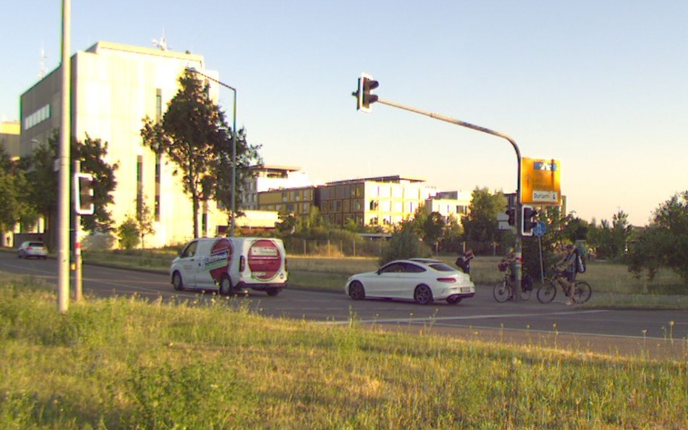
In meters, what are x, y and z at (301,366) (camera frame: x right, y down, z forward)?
(-0.45, 1.57, 8.62)

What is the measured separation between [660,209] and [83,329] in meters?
25.9

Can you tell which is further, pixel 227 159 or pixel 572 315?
pixel 227 159

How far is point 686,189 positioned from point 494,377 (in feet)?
86.4

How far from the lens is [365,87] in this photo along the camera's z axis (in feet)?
71.2

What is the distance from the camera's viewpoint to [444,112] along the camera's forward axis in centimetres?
2402

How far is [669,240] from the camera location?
1180 inches

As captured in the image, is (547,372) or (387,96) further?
(387,96)

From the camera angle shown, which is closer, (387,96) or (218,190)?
(387,96)

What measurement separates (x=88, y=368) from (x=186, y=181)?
36.3 meters

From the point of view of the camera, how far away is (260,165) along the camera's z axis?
44.5 m

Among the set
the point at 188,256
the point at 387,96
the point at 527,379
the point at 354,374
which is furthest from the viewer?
the point at 188,256

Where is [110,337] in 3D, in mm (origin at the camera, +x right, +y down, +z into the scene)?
(-3066, 1570, 10863)

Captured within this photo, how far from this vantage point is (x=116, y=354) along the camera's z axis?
30.1ft

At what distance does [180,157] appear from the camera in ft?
156

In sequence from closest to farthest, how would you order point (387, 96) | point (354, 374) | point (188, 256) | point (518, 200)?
point (354, 374) < point (387, 96) < point (518, 200) < point (188, 256)

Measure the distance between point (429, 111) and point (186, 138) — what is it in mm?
23199

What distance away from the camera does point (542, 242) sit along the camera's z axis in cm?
3283

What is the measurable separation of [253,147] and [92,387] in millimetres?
38302

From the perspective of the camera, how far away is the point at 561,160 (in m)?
26.6

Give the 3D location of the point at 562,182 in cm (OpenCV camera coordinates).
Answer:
(738, -105, 2643)

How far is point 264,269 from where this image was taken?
2633cm

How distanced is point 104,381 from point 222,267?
65.1 ft
